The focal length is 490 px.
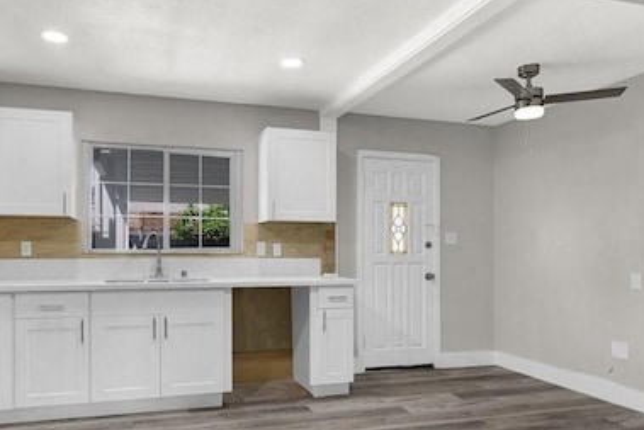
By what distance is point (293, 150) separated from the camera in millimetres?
4188

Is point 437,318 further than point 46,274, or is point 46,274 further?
point 437,318

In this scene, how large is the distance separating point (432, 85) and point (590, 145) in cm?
145

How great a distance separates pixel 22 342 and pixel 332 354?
7.45ft

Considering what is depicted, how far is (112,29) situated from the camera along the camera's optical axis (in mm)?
2861

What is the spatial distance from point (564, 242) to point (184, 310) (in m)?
3.37

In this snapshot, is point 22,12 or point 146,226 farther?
point 146,226

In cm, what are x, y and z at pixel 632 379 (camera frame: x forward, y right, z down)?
(394, 231, 126)

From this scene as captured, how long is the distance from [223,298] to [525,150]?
3335 millimetres

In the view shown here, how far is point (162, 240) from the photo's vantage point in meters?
4.03

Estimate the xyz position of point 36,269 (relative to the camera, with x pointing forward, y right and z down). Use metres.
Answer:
(3.58, -2.28, 0.43)

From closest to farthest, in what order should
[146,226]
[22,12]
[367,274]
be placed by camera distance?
1. [22,12]
2. [146,226]
3. [367,274]

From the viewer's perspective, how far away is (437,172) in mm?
5190

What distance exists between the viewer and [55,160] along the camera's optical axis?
3.45 metres

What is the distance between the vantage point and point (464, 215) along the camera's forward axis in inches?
208

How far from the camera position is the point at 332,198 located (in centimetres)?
430

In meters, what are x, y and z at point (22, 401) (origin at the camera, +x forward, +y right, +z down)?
(2.92, -2.00, 1.24)

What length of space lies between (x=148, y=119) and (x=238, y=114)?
79cm

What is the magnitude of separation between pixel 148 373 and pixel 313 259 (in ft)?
6.03

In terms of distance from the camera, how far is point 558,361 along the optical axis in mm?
4564

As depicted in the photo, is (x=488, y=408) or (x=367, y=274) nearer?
(x=488, y=408)

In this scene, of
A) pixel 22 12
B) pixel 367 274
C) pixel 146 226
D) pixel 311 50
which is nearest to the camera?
pixel 22 12

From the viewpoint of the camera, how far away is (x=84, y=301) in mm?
3113
